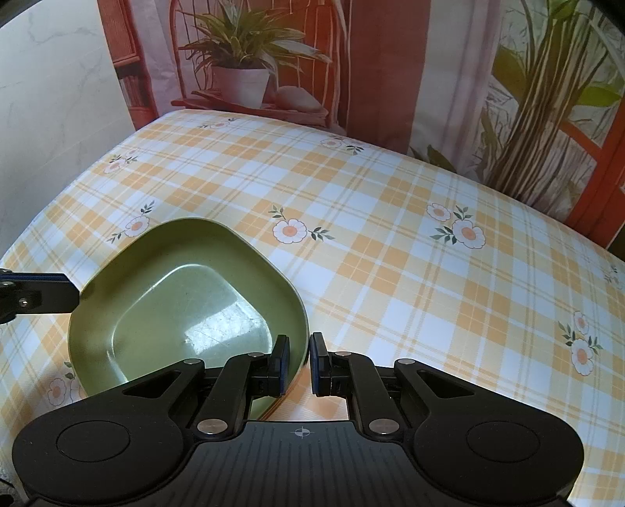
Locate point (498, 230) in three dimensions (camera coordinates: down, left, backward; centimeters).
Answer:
(-4.6, -21.8, -26.2)

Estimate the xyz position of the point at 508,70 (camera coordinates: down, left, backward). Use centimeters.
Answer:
(-25.9, -26.8, -22.9)

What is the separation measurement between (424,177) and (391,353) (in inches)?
8.96

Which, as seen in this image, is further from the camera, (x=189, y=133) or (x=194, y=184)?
(x=189, y=133)

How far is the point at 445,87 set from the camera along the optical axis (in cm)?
30.8

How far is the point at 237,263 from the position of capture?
6.93 inches

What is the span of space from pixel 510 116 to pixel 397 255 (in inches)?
11.05

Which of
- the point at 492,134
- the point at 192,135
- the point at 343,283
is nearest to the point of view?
the point at 343,283

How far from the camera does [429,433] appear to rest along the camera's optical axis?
0.05 meters

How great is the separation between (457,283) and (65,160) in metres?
1.22

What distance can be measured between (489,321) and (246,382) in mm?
212

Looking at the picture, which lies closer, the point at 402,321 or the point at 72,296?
the point at 72,296

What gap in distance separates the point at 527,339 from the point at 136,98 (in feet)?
3.28

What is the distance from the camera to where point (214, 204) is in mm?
295

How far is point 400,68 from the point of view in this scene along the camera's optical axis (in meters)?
0.32

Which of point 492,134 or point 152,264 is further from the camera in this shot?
point 492,134

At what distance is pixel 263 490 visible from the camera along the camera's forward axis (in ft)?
0.13

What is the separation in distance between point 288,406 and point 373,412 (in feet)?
0.43

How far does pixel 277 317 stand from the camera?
161 millimetres

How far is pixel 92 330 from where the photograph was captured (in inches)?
5.99

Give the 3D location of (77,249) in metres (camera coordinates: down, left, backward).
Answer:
(-0.028, 0.263, -0.272)

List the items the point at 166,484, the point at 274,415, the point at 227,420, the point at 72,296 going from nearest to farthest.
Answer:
the point at 166,484 → the point at 227,420 → the point at 72,296 → the point at 274,415

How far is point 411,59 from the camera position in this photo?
303 millimetres
